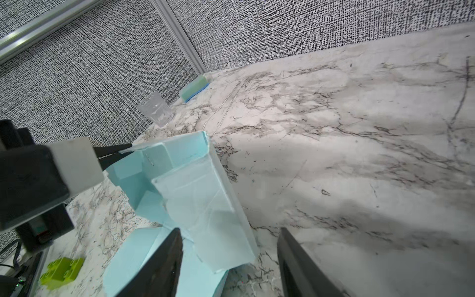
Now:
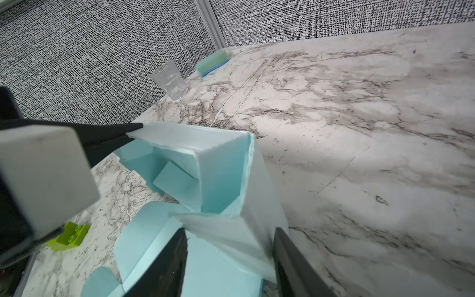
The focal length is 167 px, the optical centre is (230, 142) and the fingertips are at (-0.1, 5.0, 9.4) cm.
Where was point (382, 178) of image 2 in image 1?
[326, 174]
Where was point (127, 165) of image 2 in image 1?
[120, 184]
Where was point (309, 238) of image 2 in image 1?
[272, 234]
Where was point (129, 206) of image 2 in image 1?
[121, 233]
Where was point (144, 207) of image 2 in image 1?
[134, 233]
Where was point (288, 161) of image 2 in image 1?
[256, 170]
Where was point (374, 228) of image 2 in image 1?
[320, 216]
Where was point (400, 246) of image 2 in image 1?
[338, 228]
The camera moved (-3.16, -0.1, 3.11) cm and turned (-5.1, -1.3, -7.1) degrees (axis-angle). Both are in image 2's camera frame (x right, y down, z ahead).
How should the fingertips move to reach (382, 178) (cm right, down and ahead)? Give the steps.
Same point in image 1: (326, 174)
Lens distortion: small
Corrected for the turn = (326, 174) rotated by (5.1, 1.3, 7.1) degrees = (326, 171)
Shift in x = 326 − 382 = -56 px
Pixels from centre = 326 − 230 = 96 px
Depth = (focal length × move right − pixels from centre × move ahead) / shift = (167 × (-3.16) − 96 × 3.11) / (-56) = (-527.72 − 298.56) / (-56) = -826.28 / (-56) = 14.8 cm
Right of the camera ≈ 13.6 cm
Down from the camera ≈ 3.0 cm
Offset = (right, down, depth) − fingertips = (13.6, 3.0, 14.8) − (-0.1, 5.0, 9.4) = (13.7, -2.0, 5.4) cm
Between the fingers? no
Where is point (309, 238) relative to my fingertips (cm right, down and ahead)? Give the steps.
Same point in image 1: (272, 234)
Lens distortion: small
Corrected for the turn = (272, 234) rotated by (5.1, 1.3, 7.1) degrees = (264, 220)
Shift in x = 264 − 309 = -45 px
Pixels from centre = 264 − 230 = 34 px
Depth = (focal length × move right − pixels from centre × move ahead) / shift = (167 × (-3.16) − 34 × 3.11) / (-45) = (-527.72 − 105.74) / (-45) = -633.46 / (-45) = 14.1 cm
Right of the camera ≈ 6.8 cm
Down from the camera ≈ 7.6 cm
Offset = (right, down, depth) − fingertips = (6.8, 7.6, 14.1) − (-0.1, 5.0, 9.4) = (6.9, 2.6, 4.7) cm
Between the fingers? no
